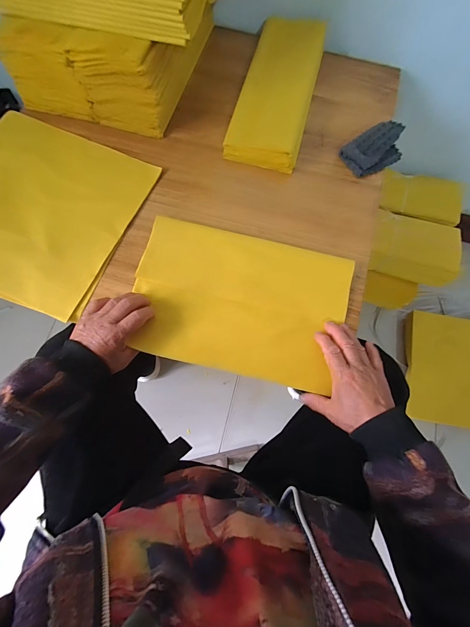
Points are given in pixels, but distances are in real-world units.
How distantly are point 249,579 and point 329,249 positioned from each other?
411 millimetres

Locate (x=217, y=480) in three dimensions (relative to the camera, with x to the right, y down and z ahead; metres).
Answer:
(-0.021, 0.196, 0.332)

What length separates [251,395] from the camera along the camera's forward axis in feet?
2.75

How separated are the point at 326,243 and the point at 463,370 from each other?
28.06 inches

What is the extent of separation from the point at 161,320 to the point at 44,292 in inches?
7.06

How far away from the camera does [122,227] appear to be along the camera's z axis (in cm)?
45.6

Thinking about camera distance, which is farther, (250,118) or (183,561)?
(250,118)

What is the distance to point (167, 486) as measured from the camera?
0.34 metres

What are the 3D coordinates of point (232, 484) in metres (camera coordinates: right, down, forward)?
(-0.002, 0.201, 0.333)

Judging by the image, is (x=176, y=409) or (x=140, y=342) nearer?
(x=140, y=342)

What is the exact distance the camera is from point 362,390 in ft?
1.13

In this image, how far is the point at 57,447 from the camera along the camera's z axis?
0.37 metres

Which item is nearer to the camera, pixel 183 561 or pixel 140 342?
pixel 183 561

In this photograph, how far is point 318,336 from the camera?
40.0 cm

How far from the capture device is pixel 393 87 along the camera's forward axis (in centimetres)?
55.5

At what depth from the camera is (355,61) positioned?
0.59 metres

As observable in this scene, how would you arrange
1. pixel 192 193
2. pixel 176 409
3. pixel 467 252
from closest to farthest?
pixel 192 193, pixel 176 409, pixel 467 252

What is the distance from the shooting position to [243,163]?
0.50 m

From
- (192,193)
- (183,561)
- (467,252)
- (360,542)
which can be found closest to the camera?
(183,561)

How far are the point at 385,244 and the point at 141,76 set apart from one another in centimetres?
60.0

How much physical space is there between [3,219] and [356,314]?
21.85 inches

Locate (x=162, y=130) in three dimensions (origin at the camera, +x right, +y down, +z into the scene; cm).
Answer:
(-13.0, -32.7, 50.5)

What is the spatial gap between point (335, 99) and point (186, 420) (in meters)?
0.84
